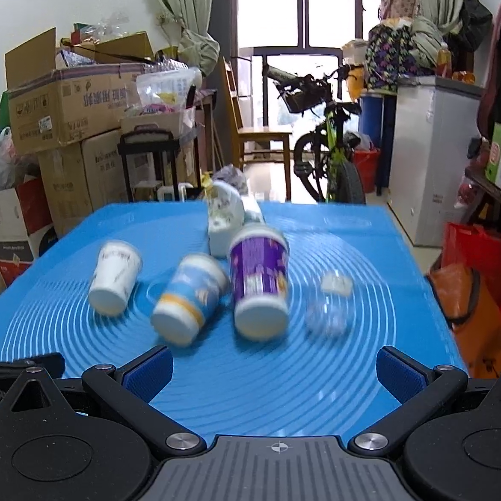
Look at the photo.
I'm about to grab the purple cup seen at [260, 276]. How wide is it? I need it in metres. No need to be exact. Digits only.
0.06
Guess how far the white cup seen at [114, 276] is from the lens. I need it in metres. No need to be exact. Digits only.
0.35
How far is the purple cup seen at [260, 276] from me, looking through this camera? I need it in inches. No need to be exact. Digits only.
13
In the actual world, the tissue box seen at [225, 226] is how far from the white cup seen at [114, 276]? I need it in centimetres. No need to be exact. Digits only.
18
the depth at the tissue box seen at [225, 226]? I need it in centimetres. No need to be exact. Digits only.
46
